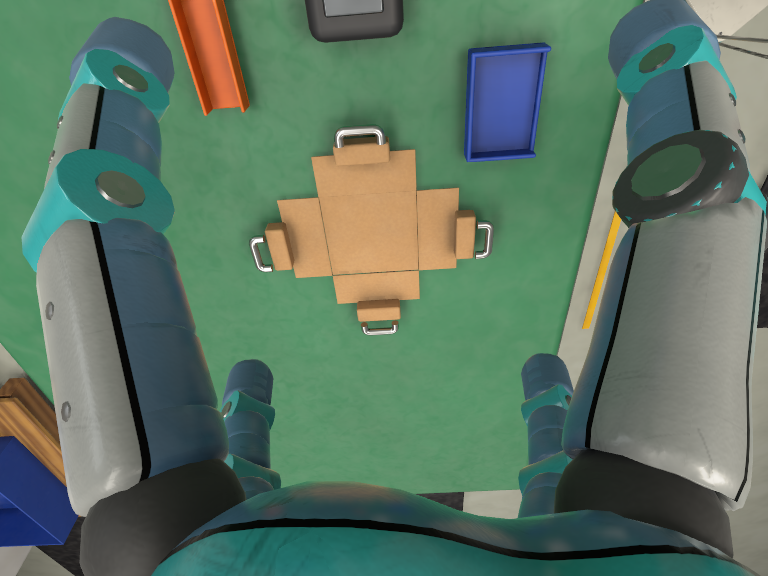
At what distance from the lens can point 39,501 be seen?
7.514 feet

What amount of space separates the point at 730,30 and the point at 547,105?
86.4 centimetres

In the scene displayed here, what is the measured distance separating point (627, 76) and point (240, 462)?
0.12 m

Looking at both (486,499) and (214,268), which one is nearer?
(214,268)

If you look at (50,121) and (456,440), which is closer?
(50,121)

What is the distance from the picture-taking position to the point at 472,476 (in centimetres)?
112.3

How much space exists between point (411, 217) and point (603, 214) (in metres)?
1.24

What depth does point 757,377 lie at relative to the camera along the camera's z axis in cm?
219.4

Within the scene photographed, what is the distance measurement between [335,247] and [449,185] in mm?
196

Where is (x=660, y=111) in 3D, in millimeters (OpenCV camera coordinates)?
(41, -26, 66)

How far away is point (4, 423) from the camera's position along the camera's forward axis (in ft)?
6.91

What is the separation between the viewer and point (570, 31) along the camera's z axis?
0.51 meters

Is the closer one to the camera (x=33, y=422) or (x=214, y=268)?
(x=214, y=268)

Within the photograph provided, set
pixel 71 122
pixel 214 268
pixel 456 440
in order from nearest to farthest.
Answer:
pixel 71 122 < pixel 214 268 < pixel 456 440

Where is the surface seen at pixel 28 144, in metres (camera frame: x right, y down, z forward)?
(-0.470, -0.190, 0.589)

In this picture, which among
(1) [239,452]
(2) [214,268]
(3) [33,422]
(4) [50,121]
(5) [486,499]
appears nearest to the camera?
(1) [239,452]

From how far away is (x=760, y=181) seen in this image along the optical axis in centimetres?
154.6

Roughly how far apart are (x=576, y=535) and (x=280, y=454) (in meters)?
1.11

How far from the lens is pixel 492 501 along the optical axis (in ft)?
9.72

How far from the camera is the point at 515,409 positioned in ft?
3.12

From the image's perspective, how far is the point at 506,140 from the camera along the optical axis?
585 millimetres

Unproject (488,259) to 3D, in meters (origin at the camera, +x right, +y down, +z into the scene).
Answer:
(0.166, -0.045, 0.709)
